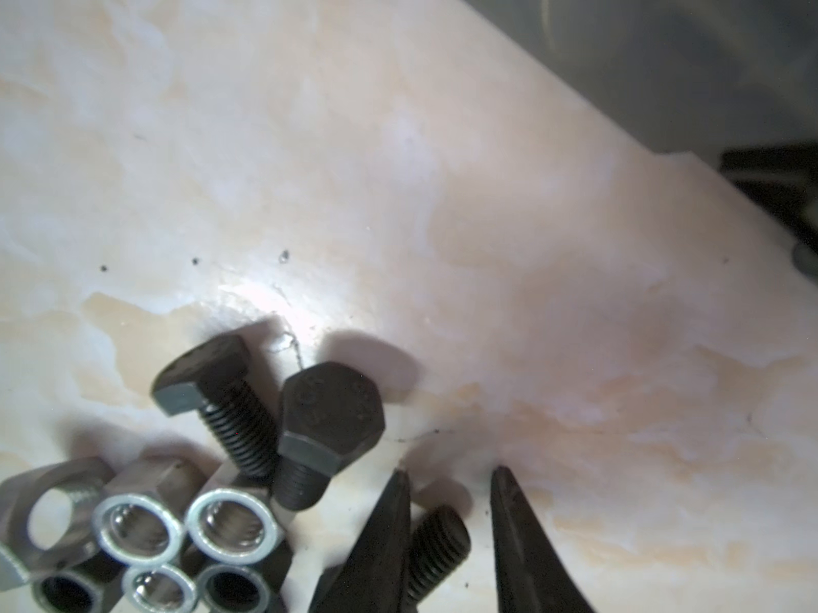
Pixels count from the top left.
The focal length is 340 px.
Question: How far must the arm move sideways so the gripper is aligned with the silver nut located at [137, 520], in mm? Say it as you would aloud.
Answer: Eighty-four millimetres left

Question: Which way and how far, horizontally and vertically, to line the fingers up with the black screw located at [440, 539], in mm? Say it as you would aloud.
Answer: One millimetre left and nine millimetres down

